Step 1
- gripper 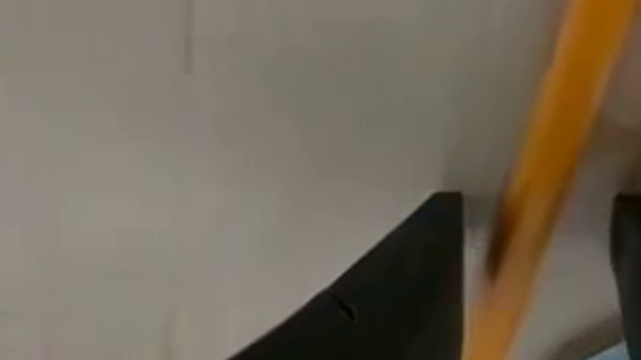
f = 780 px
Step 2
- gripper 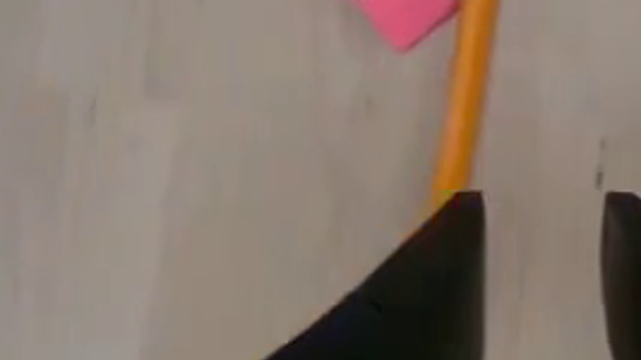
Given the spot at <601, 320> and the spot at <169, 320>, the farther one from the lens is the spot at <169, 320>.
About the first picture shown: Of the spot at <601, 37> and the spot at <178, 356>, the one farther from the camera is the spot at <178, 356>.
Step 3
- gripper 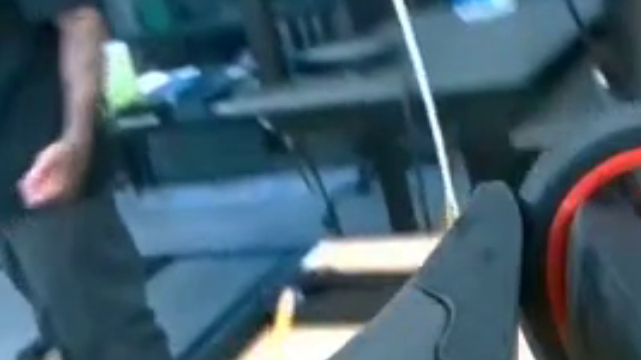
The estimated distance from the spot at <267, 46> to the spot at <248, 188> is 105.3 inches.
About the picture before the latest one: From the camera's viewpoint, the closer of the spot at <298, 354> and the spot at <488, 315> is the spot at <298, 354>.
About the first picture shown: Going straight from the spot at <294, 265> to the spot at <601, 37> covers 2.2 inches.
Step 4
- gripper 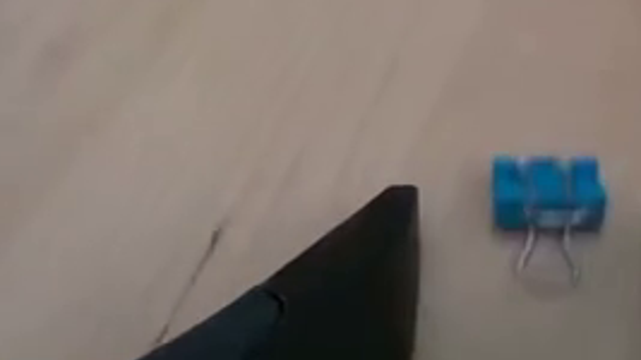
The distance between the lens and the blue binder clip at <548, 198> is 4.2 inches.
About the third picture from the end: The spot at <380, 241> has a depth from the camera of 7.4 inches.
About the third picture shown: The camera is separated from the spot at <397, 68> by 42.1 inches.
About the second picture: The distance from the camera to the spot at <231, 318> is 7.9 inches.
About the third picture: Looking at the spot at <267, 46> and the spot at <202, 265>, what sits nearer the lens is the spot at <267, 46>.
